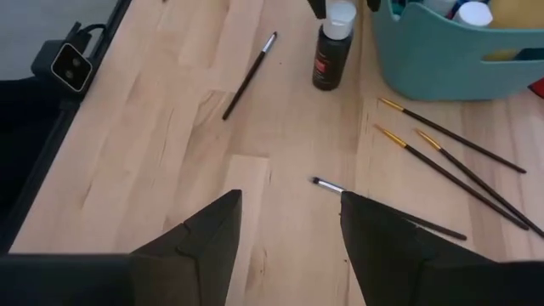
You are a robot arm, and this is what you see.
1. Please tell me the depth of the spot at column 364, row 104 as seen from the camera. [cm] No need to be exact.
about 32 centimetres
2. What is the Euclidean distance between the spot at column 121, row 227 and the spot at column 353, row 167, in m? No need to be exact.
about 0.25 metres
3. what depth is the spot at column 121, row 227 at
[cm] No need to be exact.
about 28 centimetres
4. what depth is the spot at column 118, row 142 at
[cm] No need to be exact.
about 31 centimetres
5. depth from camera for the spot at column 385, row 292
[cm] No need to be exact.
about 7 centimetres
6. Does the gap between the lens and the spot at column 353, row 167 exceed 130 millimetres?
yes
